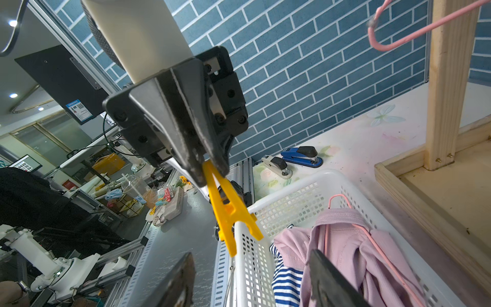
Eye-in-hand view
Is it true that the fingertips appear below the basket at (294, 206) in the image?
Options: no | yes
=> yes
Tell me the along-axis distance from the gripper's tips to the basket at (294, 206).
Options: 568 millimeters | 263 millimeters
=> 263 millimeters
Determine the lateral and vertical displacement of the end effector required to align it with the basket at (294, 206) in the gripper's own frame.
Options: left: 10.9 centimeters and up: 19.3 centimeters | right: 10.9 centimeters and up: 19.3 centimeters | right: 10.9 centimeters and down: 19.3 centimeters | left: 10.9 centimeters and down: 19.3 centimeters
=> right: 10.9 centimeters and down: 19.3 centimeters
